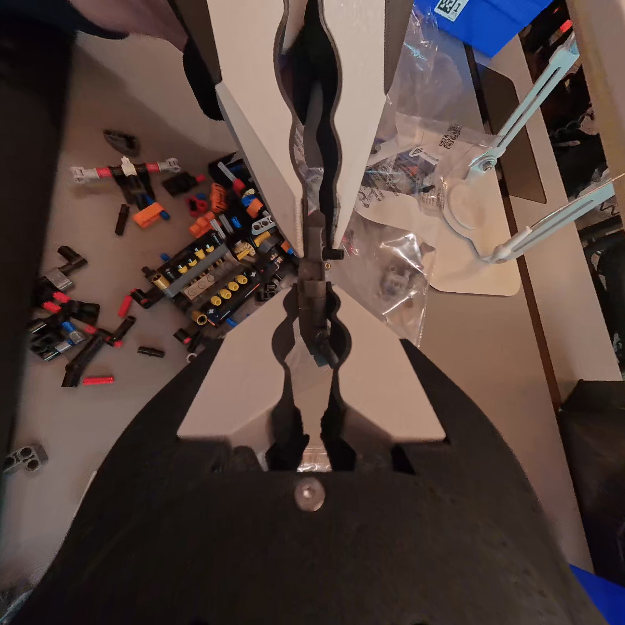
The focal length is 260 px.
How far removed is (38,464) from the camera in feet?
0.496

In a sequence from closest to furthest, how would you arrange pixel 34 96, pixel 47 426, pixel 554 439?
pixel 47 426 → pixel 34 96 → pixel 554 439

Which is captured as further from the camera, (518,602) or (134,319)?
(134,319)

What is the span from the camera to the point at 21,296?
0.160 m

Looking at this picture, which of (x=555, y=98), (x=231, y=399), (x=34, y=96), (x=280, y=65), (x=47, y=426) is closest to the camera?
(x=231, y=399)

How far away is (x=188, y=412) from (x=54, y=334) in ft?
0.521

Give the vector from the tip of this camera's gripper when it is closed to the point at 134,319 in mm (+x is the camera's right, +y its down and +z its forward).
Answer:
(-126, 20, 33)

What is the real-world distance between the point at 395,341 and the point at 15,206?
0.240 metres

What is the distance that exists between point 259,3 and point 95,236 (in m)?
0.183

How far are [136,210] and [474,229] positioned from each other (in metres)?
0.367

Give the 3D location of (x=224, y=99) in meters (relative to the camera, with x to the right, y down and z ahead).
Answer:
(-0.030, -0.072, 0.089)

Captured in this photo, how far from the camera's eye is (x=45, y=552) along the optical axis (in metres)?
0.148

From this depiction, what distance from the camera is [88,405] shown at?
0.555ft

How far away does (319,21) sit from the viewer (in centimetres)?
9.2

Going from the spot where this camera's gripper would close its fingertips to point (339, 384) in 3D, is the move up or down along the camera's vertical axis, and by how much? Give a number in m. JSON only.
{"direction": "down", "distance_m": 0.036}

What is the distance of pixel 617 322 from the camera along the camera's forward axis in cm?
90.7

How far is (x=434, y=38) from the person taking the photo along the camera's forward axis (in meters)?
0.332

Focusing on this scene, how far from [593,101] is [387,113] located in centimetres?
17.1

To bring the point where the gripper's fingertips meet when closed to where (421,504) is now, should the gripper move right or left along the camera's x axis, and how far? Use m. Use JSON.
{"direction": "right", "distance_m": 0.019}

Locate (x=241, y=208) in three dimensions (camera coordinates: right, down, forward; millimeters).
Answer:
(-61, -89, 223)

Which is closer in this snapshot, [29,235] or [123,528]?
[123,528]

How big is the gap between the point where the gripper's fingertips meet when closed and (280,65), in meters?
0.111

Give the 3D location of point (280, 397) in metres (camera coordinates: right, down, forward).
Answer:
(-0.009, 0.023, 0.072)

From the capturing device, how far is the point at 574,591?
4.2cm

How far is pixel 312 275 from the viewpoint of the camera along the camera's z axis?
120 millimetres

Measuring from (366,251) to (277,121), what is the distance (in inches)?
7.35
